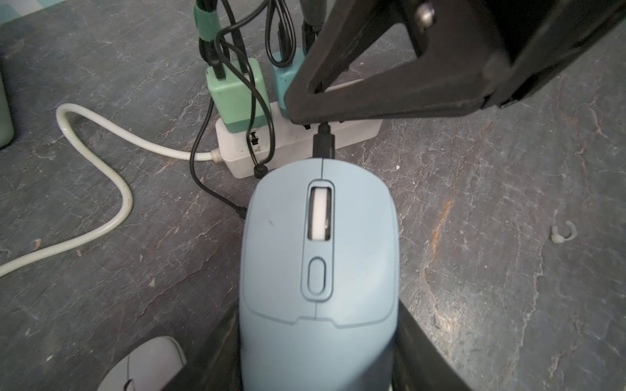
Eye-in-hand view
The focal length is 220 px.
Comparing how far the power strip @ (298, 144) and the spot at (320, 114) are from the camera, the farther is the power strip @ (298, 144).
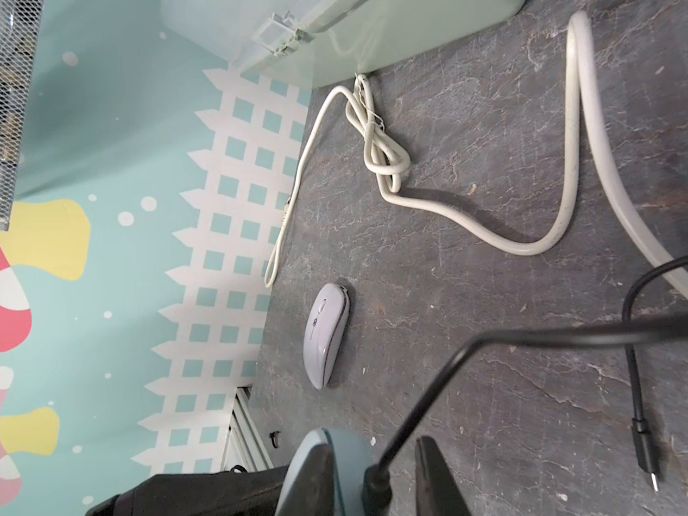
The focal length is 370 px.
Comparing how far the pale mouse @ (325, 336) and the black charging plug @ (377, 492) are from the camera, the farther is the pale mouse.
